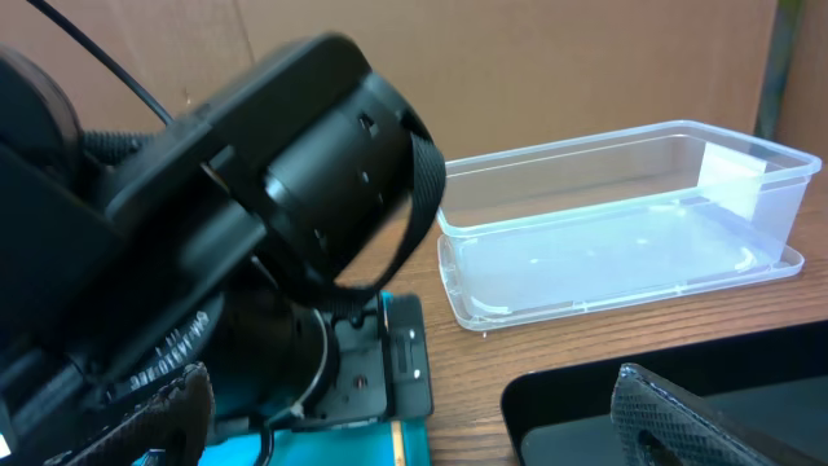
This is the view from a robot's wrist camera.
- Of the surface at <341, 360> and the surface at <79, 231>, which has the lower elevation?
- The surface at <341, 360>
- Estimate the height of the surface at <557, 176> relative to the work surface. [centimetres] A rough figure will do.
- 7cm
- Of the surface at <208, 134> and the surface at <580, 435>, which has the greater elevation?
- The surface at <208, 134>
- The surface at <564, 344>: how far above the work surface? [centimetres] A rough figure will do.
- 0cm
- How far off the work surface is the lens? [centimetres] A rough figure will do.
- 25cm
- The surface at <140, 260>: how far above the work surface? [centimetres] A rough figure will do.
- 21cm
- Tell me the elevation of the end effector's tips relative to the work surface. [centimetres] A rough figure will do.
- 18cm
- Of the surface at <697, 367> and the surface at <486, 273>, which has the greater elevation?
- The surface at <486, 273>
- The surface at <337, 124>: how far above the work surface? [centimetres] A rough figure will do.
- 23cm
